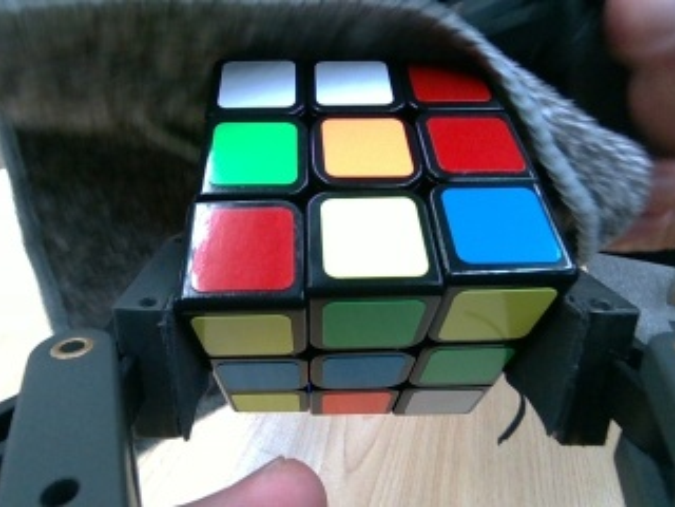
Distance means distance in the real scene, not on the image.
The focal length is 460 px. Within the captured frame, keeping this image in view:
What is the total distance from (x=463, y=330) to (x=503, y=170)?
3.0cm

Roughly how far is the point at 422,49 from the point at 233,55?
0.140ft

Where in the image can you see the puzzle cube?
(372, 239)

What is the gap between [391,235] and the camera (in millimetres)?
77

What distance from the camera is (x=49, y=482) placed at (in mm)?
45

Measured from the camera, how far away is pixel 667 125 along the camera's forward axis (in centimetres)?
15.1

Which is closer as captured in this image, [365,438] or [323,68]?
[323,68]

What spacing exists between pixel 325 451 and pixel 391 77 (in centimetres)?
17.0

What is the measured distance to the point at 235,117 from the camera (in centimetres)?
9.0

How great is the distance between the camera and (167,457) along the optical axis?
201mm

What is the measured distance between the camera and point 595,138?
11.7 centimetres

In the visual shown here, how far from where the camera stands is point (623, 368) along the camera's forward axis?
7.3 centimetres

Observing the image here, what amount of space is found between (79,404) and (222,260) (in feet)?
0.10

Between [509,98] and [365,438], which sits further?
[365,438]

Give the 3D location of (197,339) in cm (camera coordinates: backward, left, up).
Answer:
(-7.9, 2.5, -1.5)

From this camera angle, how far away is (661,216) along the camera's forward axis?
0.557ft

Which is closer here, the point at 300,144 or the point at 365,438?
the point at 300,144

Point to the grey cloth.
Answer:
(121,64)

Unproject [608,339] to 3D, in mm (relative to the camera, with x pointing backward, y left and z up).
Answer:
(-73, -41, -13)
